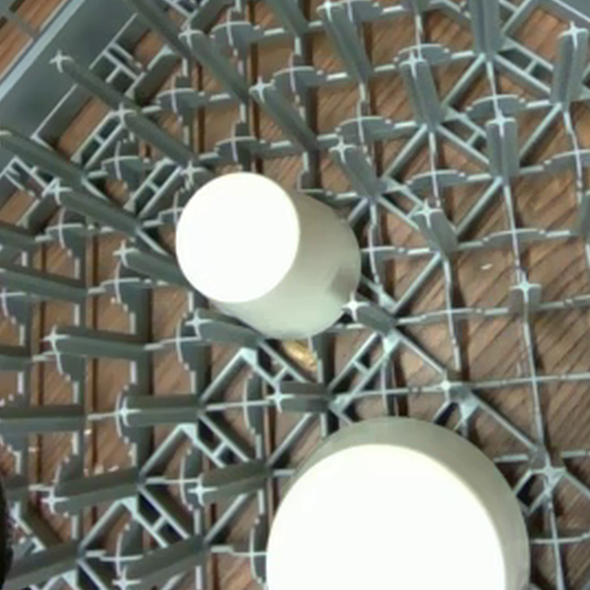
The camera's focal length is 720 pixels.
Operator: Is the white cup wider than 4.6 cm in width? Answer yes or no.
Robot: yes
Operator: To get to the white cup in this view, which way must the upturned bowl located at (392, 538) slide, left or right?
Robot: left
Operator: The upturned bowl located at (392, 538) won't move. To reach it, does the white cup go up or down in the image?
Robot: down
